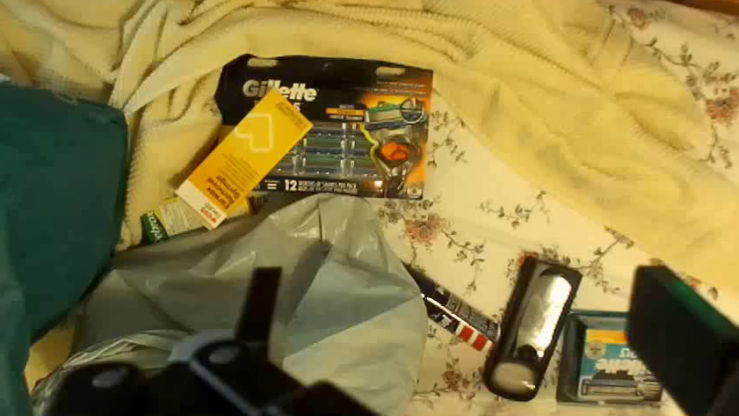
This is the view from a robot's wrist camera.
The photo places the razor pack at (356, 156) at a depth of 620 millimeters.
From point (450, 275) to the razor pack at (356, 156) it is 161 millimeters.
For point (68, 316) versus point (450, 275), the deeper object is point (450, 275).
